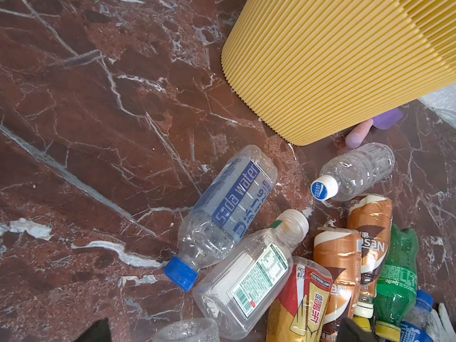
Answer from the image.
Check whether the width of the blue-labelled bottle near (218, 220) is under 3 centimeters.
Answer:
no
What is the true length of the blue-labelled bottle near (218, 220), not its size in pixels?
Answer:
Around 15.9 centimeters long.
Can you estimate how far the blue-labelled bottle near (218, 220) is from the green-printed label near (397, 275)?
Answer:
roughly 29.8 centimeters
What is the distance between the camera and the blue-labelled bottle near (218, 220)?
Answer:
Roughly 24.8 centimeters.
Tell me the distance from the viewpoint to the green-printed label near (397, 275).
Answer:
Around 36.4 centimeters.
